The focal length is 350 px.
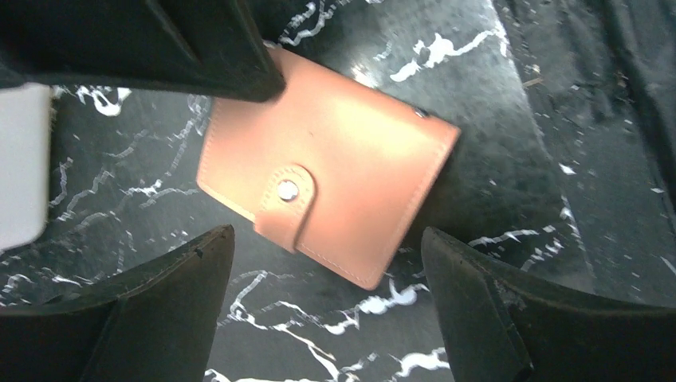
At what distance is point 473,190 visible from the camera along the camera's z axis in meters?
0.14

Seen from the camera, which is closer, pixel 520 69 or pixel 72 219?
pixel 520 69

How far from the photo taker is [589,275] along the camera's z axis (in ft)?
0.44

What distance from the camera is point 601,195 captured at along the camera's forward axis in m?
0.13

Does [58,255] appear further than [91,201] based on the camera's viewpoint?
Yes

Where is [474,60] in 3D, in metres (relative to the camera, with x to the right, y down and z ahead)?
(0.056, -0.053, 0.134)

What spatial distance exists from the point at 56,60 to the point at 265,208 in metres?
0.09

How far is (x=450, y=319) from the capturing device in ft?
0.38

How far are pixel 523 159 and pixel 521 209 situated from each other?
0.066 ft

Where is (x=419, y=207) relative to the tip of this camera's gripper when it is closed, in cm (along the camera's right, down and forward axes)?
(4.1, -1.2, 0.2)

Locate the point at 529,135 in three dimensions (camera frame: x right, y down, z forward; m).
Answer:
(0.077, -0.023, 0.132)

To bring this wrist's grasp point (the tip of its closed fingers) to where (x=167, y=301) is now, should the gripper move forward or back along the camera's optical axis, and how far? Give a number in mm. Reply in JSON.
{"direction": "back", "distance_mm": 59}

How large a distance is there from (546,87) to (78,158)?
0.873ft

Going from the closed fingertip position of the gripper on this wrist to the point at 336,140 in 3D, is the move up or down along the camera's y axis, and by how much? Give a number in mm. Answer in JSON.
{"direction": "up", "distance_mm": 40}

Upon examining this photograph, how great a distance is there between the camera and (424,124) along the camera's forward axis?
0.13 meters

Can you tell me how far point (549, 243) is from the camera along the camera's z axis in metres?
0.14

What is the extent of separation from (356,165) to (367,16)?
6.4 cm

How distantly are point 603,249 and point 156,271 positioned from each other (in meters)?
0.16

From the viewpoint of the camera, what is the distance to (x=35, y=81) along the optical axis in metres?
0.09

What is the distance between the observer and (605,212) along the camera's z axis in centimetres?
13.2

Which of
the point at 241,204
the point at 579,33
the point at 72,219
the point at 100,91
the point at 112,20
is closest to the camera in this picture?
the point at 112,20

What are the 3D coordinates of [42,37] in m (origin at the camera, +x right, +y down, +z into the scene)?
(-0.076, -0.041, 0.089)

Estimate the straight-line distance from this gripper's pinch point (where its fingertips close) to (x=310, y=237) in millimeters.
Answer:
9

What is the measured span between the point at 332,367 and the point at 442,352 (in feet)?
0.19

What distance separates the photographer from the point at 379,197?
14.1cm

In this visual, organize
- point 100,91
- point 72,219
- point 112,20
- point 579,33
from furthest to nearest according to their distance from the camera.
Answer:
point 72,219 > point 100,91 > point 579,33 > point 112,20
